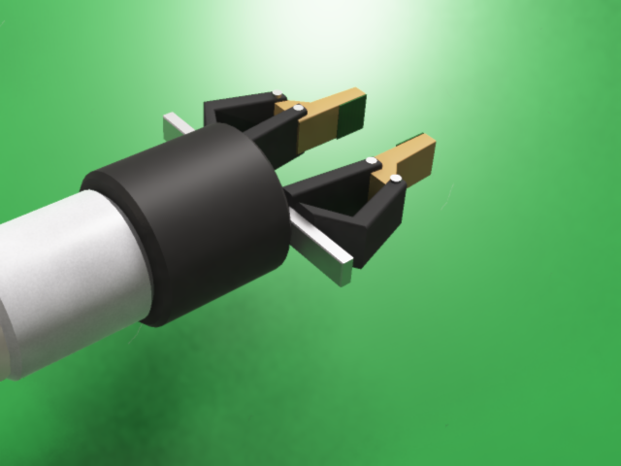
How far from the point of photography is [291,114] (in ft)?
1.568

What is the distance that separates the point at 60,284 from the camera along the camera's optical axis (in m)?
0.378

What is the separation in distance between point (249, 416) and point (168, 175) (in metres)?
0.157

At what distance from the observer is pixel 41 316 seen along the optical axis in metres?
0.374

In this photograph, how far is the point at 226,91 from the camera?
0.590m

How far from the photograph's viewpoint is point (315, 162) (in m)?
0.582

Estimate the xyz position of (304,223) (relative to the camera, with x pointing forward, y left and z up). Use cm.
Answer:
(42.9, 0.3, 0.4)

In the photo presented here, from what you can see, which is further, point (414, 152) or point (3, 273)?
point (414, 152)

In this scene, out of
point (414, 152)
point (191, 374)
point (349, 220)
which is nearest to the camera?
point (349, 220)

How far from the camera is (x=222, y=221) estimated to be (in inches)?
16.04

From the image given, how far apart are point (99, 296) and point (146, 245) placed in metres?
0.026

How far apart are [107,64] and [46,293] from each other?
9.33 inches

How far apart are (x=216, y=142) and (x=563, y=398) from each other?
24.1cm

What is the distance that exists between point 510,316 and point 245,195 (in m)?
0.208

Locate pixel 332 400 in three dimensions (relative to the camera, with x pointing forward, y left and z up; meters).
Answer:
(0.526, -0.011, -0.082)

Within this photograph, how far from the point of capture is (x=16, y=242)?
379mm

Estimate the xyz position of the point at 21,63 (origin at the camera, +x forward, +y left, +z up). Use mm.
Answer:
(573, 153, 90)

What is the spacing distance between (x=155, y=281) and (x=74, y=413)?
128mm

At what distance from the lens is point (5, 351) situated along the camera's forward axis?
0.372 metres

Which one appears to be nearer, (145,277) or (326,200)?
(145,277)

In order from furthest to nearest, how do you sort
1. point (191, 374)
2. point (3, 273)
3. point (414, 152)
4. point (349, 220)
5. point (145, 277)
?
1. point (191, 374)
2. point (414, 152)
3. point (349, 220)
4. point (145, 277)
5. point (3, 273)

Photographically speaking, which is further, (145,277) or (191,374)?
(191,374)

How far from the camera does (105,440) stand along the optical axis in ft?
1.630
